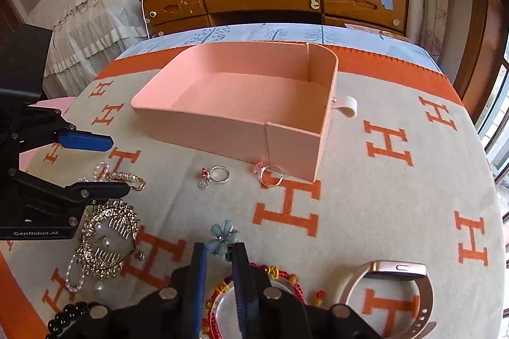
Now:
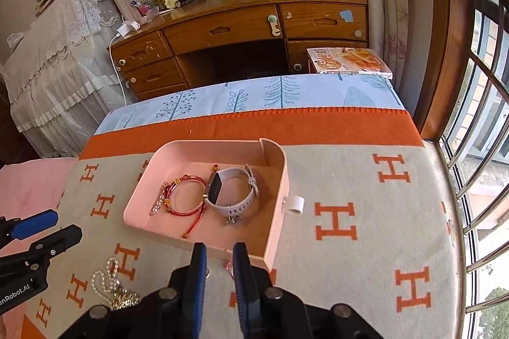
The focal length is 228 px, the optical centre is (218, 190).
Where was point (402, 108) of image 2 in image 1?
[442, 73]
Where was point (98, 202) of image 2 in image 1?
[104, 111]
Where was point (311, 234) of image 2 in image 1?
[362, 149]
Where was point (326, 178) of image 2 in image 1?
[374, 102]
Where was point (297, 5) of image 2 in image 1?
out of view
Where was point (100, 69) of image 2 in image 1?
[128, 20]
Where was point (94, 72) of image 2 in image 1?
[122, 21]
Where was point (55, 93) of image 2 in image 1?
[79, 40]
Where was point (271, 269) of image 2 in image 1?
[314, 180]
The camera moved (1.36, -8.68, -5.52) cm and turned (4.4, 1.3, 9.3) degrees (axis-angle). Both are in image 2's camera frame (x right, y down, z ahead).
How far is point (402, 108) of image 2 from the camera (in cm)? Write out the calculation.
In image 1: (442, 73)
Lens distortion: too large to triangulate
Depth by eye ≈ 26.0 cm
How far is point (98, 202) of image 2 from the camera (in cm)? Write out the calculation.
In image 1: (104, 111)
Lens distortion: too large to triangulate
Depth by eye ≈ 35.8 cm
